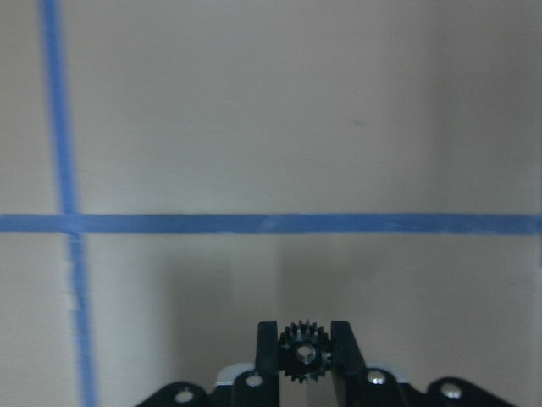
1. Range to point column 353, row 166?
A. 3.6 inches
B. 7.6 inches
B.
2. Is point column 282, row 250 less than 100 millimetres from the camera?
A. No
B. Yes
A.
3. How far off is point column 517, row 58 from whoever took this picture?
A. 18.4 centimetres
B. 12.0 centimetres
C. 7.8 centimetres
A.
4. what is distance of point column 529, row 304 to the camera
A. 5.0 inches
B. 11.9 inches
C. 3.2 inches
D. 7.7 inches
D.
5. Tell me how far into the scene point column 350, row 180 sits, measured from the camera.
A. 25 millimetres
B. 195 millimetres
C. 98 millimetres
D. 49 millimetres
B.
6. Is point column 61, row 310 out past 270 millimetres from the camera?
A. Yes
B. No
B.
